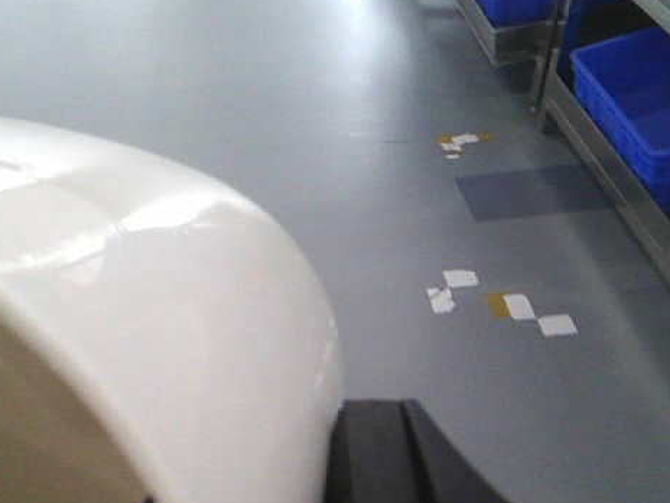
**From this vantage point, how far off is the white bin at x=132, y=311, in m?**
0.089 meters

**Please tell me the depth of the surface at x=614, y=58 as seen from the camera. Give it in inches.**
64.4 inches

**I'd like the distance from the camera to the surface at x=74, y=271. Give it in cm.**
8.6 centimeters

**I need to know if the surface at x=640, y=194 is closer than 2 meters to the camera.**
yes

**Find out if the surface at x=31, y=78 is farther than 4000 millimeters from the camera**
no

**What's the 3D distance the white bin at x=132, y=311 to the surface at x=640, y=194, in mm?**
1722 millimeters

